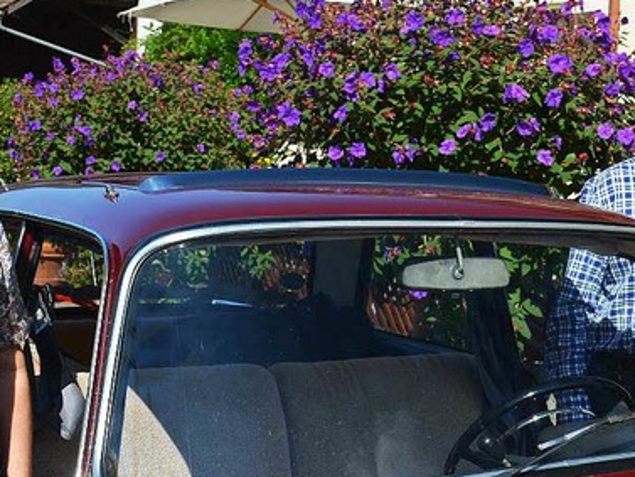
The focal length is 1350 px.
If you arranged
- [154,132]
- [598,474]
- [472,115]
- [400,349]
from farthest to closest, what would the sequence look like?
[154,132] → [472,115] → [400,349] → [598,474]

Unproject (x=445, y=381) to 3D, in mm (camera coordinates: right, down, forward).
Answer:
(289, 323, 3052)

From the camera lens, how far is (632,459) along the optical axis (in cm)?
269

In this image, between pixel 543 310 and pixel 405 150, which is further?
pixel 405 150

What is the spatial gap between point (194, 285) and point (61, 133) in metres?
7.65

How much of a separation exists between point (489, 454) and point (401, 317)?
21.5 inches

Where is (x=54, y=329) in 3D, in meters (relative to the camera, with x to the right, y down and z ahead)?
(-0.68, 0.24, 3.50)

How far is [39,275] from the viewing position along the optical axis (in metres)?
3.57

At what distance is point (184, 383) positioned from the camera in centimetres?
264

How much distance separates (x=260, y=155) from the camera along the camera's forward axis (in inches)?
309

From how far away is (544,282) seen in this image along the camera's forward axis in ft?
10.6

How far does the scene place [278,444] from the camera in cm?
272

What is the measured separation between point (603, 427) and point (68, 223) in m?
1.34

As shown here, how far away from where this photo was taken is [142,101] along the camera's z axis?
10090 millimetres

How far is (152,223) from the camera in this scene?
109 inches

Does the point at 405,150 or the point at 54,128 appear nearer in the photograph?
the point at 405,150

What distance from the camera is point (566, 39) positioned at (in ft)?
20.1

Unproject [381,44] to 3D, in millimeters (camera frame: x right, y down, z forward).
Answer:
(289, -875, 6152)

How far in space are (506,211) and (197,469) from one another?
2.98 ft

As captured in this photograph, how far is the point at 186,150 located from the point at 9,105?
3971 mm

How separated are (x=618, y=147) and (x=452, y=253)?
340cm

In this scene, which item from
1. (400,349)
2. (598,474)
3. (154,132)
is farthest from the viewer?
(154,132)

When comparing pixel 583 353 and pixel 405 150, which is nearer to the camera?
pixel 583 353
